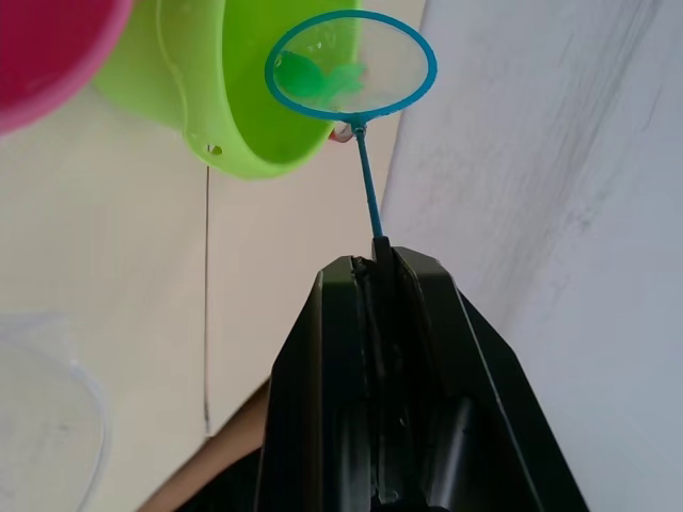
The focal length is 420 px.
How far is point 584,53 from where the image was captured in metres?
0.502

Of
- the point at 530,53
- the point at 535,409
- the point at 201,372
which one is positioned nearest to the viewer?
the point at 535,409

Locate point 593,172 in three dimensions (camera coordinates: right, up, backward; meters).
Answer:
(0.335, 0.107, -0.550)

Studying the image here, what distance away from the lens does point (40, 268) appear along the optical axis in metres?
0.201

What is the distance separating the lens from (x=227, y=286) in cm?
34.4

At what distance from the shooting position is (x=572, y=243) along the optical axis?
0.598 m

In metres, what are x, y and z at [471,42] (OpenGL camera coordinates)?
(0.153, 0.250, -0.491)

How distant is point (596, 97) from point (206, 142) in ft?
1.741

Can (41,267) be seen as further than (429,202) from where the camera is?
No

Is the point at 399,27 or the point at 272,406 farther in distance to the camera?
the point at 399,27

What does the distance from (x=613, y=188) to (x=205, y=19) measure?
56.9cm

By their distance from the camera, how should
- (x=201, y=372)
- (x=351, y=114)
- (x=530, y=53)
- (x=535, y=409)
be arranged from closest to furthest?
(x=535, y=409)
(x=351, y=114)
(x=201, y=372)
(x=530, y=53)

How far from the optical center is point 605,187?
550 mm

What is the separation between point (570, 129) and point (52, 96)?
58.5cm

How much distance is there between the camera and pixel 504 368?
6.1 centimetres

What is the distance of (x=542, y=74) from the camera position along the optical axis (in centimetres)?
52.9

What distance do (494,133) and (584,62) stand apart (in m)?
0.132

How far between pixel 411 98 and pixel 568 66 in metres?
0.453

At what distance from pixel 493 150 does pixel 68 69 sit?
0.570 metres

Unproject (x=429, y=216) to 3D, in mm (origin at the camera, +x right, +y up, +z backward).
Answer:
(129, 54, -617)

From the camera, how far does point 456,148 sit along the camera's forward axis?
22.51 inches

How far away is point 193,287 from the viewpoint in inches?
12.17

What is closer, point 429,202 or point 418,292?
point 418,292
